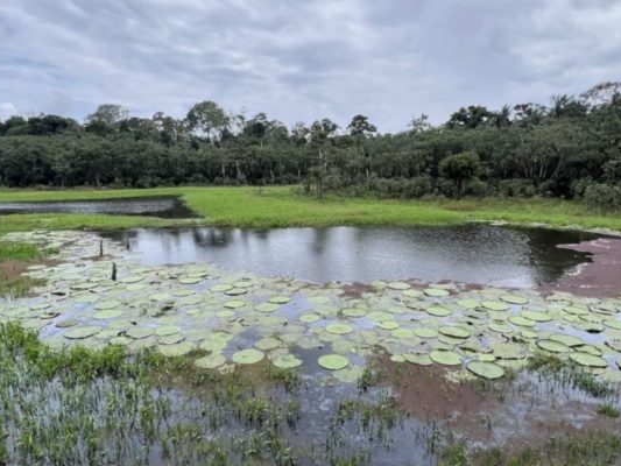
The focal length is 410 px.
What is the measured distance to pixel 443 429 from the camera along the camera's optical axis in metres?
5.22

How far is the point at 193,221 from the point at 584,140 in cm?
3070

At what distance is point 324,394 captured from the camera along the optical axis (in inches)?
235

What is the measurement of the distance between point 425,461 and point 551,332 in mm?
4935

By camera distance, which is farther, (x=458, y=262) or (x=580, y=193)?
(x=580, y=193)

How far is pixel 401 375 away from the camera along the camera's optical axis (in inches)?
256

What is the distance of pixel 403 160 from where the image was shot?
1623 inches

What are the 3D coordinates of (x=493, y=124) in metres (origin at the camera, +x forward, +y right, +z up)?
(51.50, 22.78, 13.58)

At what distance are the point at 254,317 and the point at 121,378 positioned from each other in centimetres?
309

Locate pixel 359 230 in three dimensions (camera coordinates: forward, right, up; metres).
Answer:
(21.33, 2.54, 0.15)

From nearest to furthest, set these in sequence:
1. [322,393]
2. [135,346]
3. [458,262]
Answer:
[322,393] → [135,346] → [458,262]

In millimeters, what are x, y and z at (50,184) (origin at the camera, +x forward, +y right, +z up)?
(54756, -35142, 6545)

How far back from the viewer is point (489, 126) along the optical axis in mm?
47361

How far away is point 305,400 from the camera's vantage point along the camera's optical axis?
19.1ft

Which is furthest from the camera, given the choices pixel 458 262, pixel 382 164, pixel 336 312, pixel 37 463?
pixel 382 164

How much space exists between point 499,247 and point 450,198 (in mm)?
17593

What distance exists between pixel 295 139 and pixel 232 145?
12.3 meters

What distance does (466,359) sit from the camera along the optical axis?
23.0 ft

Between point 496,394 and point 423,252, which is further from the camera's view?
point 423,252

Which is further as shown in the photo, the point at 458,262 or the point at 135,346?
the point at 458,262

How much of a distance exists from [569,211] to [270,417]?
27611 mm

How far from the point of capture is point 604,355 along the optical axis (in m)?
7.17

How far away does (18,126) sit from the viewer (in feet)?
253
